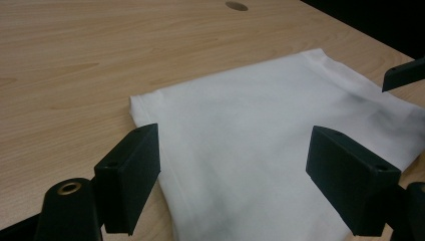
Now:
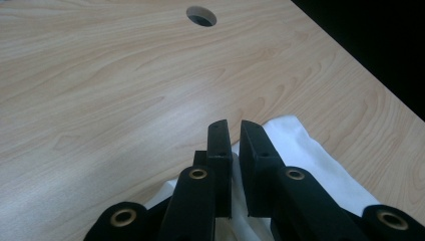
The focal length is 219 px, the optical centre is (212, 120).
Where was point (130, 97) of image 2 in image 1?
[195, 37]
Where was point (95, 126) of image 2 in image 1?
[174, 46]
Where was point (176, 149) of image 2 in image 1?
[230, 62]
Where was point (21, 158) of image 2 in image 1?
[133, 53]
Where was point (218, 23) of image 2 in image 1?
[249, 10]
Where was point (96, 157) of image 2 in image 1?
[177, 58]
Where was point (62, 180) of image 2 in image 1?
[158, 65]
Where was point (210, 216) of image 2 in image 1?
on the gripper
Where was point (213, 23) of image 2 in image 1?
[245, 9]
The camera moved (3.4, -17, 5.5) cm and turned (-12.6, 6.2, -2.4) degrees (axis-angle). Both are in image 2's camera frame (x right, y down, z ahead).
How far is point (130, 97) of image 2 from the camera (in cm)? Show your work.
Match in image 1: (195, 37)
Lens distortion: small
Without the rotation = (195, 37) rotated by (12.6, -6.2, 2.4) degrees = (172, -27)
Shift in y = -27 - 97 = -124 px
Pixels from centre = -27 - 120 = -147 px
Depth = (focal length · move down - pixels from centre · move ahead) / shift = (219 · (-17) - (-147) · 5.5) / (-124) = (-3723 - (-808.5)) / (-124) = -2914.5 / (-124) = 23.5 cm
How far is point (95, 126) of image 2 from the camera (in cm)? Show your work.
Match in image 1: (174, 46)
Lens distortion: small
Without the rotation = (174, 46) rotated by (12.6, -6.2, 2.4) degrees = (148, -18)
Shift in y = -18 - 126 = -144 px
Pixels from centre = -18 - 120 = -138 px
Depth = (focal length · move down - pixels from centre · move ahead) / shift = (219 · (-17) - (-138) · 5.5) / (-144) = (-3723 - (-759)) / (-144) = -2964 / (-144) = 20.6 cm
